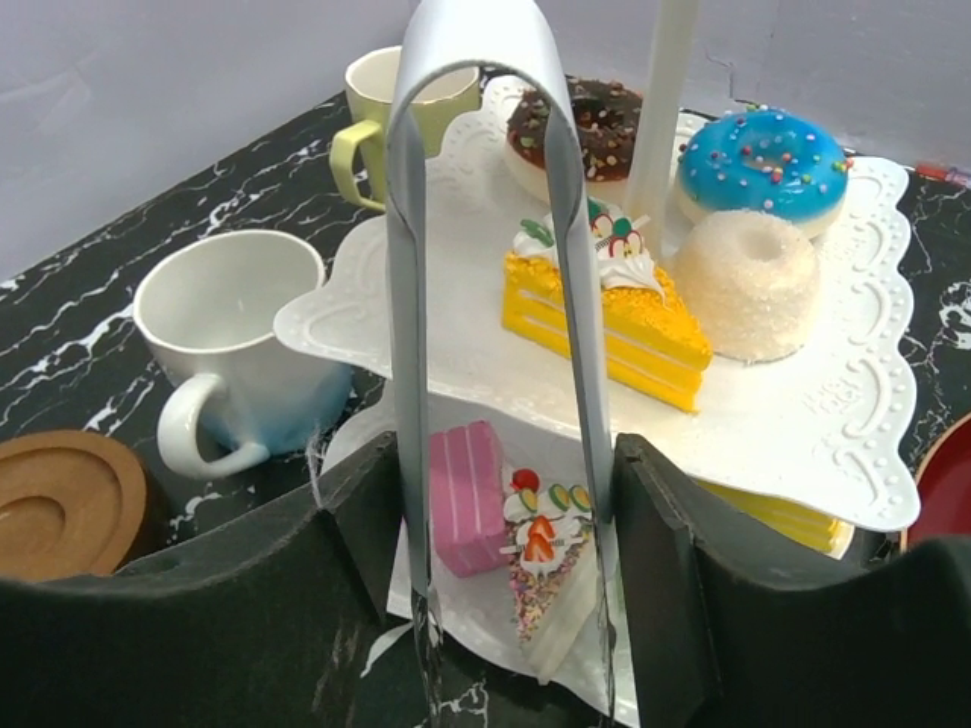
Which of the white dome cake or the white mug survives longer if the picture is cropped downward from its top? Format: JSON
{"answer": "the white mug"}
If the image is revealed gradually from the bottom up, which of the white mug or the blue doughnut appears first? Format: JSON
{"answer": "the white mug"}
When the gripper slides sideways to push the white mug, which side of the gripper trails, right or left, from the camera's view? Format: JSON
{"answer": "right"}
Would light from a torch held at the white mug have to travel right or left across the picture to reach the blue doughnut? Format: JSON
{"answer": "right"}
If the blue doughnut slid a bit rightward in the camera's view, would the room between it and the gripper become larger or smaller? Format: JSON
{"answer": "larger"}
